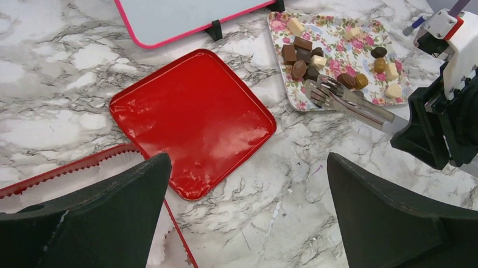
To separate the white paper liner at (61, 185) from the gripper, is it good advice to move the white paper liner at (61, 185) toward the camera image's left? Yes.
Would pulling the white paper liner at (61, 185) toward the chocolate at (302, 43) mean dragging it to the right in the image? Yes.
If this photo were flipped upside down, would the glossy red lid at (190, 114) appear below the white paper liner at (61, 185)? Yes.
To pass between the glossy red lid at (190, 114) and the chocolate at (302, 43) without going around either, which side of the chocolate at (302, 43) should the fingers skim past, left or right? Left.
If you push the glossy red lid at (190, 114) sideways from its right side, as seen from the camera, does it move toward the gripper or away from the gripper? Away from the gripper.
